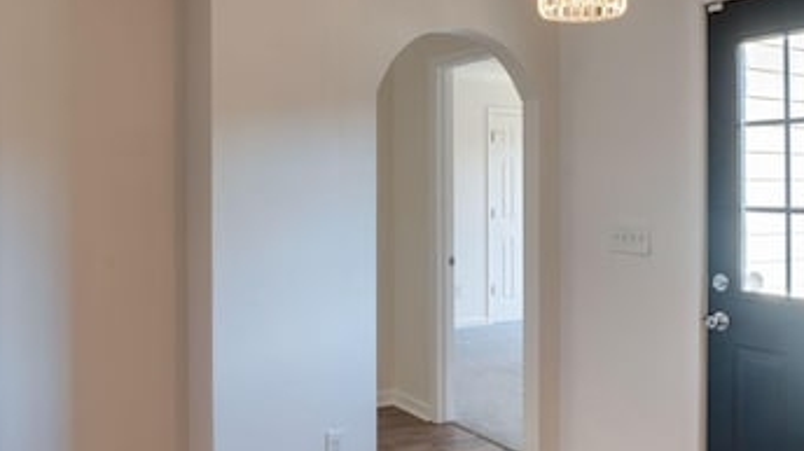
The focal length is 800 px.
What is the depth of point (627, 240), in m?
3.336
